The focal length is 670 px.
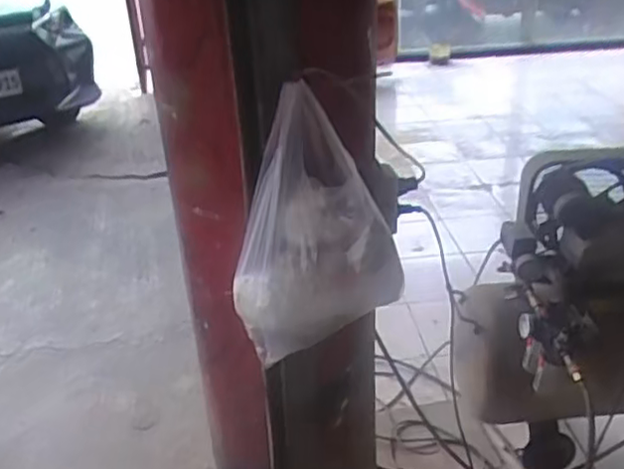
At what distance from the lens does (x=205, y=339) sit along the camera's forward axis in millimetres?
1322

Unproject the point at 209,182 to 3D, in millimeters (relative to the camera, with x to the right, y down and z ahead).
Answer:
(-169, -86, 1098)

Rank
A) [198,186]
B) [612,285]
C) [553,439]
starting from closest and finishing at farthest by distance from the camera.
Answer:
[198,186]
[612,285]
[553,439]

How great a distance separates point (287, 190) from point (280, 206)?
0.040 m

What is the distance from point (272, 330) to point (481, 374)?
3.146ft

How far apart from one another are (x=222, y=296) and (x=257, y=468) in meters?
0.487

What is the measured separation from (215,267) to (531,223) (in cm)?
98.1

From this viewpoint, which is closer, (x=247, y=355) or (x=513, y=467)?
(x=247, y=355)

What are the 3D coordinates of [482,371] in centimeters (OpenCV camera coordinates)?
(45.3, 36.4, 177.3)

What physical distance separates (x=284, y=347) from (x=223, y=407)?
0.494 meters

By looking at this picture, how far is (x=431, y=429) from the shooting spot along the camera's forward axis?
6.616 ft

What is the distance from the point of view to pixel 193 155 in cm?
108.4

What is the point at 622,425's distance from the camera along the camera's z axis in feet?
6.078

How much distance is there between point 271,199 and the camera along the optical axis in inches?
41.30

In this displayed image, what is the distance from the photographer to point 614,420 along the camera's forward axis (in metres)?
1.835

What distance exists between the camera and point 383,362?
90.65 inches

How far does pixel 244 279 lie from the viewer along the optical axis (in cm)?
99.2

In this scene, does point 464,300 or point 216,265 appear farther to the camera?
point 464,300

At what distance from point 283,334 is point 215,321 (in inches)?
12.15

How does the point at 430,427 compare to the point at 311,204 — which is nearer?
the point at 311,204

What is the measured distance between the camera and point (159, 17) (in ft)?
3.000

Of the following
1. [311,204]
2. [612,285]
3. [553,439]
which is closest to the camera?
[311,204]

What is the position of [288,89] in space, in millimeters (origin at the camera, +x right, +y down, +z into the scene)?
(-33, -203, 935)
